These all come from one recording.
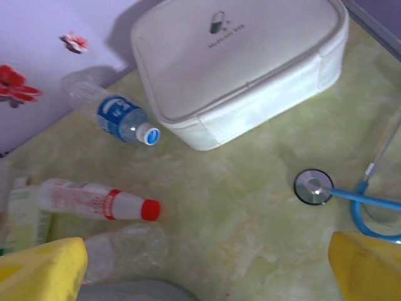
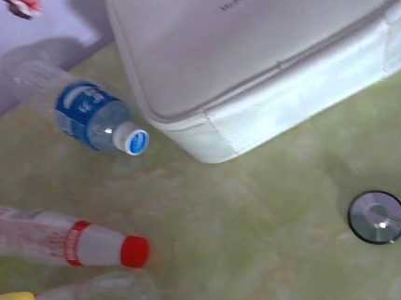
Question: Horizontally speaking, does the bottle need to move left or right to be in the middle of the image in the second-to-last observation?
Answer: right

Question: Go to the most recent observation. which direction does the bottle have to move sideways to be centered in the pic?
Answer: right

